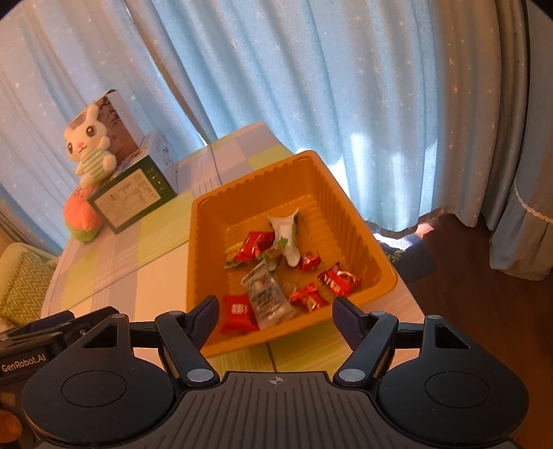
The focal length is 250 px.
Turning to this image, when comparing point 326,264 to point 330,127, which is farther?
point 330,127

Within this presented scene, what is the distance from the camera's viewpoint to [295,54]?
606 millimetres

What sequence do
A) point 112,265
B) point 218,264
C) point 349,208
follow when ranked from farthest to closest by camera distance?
1. point 112,265
2. point 218,264
3. point 349,208

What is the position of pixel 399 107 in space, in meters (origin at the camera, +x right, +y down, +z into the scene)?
(0.402, -0.426, 0.695)

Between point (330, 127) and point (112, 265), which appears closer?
point (112, 265)

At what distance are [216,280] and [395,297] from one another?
0.733 ft

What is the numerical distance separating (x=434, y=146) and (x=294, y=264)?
2.877ft

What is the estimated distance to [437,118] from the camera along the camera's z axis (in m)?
0.734

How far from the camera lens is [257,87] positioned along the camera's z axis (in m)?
0.692

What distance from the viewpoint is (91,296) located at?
46.3cm

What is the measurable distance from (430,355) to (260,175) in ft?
1.230

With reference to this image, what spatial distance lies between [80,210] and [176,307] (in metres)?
0.471

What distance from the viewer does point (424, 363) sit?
0.185 feet

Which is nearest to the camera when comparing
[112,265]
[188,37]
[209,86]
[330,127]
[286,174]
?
[286,174]

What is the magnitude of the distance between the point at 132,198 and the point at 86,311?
28.6 centimetres

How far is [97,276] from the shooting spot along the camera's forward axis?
498 mm

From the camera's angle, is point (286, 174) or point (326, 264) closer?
point (326, 264)

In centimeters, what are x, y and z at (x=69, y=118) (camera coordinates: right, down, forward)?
(-78.8, -46.4, 67.9)

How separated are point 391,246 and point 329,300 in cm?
100.2

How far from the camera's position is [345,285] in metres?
0.279

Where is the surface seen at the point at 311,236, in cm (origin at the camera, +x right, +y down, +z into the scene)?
(5.2, -0.4, 36.5)

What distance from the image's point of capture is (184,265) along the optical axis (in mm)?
423

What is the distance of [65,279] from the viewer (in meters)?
0.560
